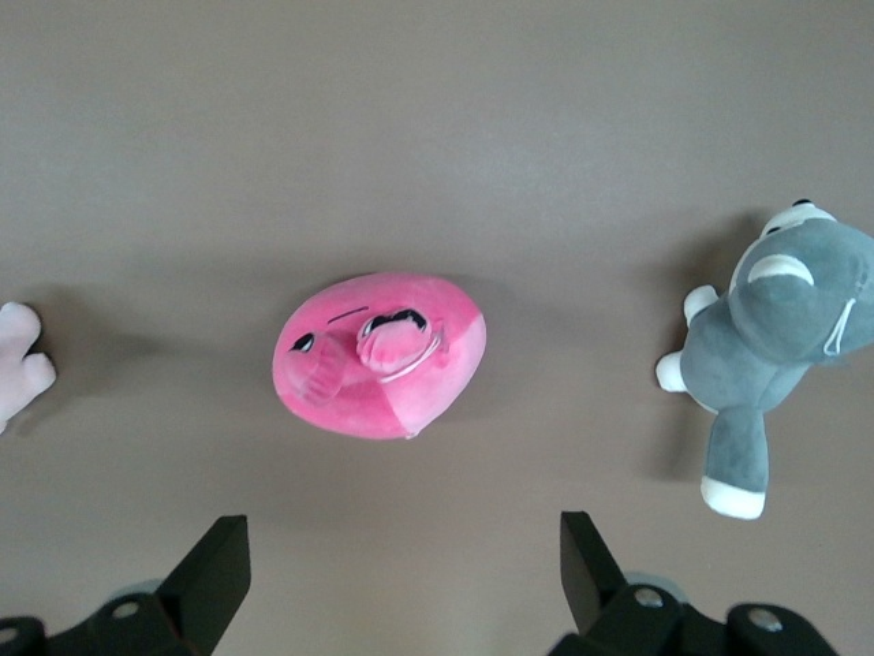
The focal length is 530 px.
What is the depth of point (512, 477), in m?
0.577
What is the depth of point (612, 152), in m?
0.502
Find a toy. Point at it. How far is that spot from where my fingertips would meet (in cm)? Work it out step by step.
Where the fingertips would meet: pixel (405, 522), depth ≈ 16.4 cm
Toy: pixel (377, 354), depth ≈ 35.0 cm
Forward = object depth - fingertip depth = 35.0 - 16.4 = 18.6 cm
Right of the fingertips ≈ -3.1 cm
Down from the fingertips ≈ -4.4 cm
Total distance = √(forward² + right² + down²) = √(18.6² + (-3.1)² + (-4.4)²) = 19.4 cm
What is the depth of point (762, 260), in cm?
39.3
